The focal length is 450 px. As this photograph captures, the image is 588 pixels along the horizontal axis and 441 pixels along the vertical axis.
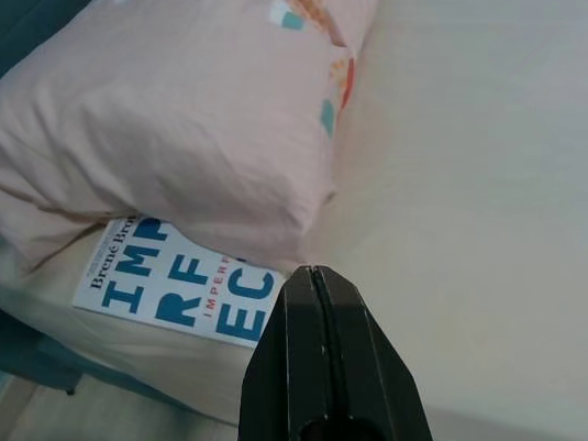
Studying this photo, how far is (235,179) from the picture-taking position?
36.5 cm

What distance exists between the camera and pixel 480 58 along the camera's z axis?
553 millimetres

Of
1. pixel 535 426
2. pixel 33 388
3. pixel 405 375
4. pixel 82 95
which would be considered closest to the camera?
pixel 405 375

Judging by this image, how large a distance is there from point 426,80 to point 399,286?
0.895ft

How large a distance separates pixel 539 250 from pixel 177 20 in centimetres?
42.1

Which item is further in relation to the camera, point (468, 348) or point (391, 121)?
point (391, 121)

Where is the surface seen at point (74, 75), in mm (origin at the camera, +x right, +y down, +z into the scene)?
(-218, -144, 427)

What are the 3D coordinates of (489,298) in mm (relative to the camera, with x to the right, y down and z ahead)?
(167, 67, 385)

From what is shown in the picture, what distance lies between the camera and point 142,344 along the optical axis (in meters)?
0.444

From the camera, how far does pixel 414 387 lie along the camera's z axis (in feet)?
0.243

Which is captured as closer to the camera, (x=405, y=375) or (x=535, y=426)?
(x=405, y=375)

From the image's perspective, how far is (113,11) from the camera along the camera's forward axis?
49.9 centimetres

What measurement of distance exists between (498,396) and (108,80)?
17.18 inches

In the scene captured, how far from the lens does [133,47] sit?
44.3cm

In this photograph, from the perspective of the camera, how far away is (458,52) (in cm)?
56.2

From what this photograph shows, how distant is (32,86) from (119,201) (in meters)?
0.141

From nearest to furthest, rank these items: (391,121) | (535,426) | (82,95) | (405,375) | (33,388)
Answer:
(405,375), (535,426), (82,95), (391,121), (33,388)

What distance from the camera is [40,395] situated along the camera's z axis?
0.844 m

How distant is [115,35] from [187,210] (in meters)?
0.219

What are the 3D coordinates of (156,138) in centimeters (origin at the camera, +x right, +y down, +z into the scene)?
(-12.0, -7.2, 38.1)

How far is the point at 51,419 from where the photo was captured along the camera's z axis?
0.826 meters

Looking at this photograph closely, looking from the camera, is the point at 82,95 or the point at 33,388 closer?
the point at 82,95
